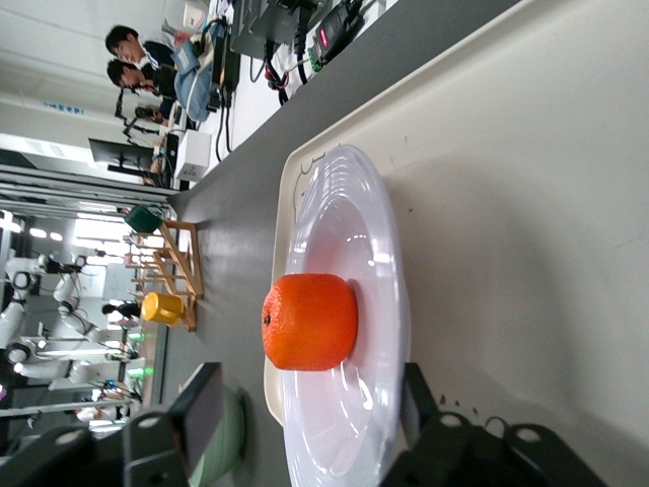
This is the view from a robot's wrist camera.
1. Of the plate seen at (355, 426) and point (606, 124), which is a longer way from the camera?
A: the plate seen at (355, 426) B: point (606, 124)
A
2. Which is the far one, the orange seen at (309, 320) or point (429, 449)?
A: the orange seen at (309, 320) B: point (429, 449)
A
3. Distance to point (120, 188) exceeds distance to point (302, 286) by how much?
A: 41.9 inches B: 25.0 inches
A
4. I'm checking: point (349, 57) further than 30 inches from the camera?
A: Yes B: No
B
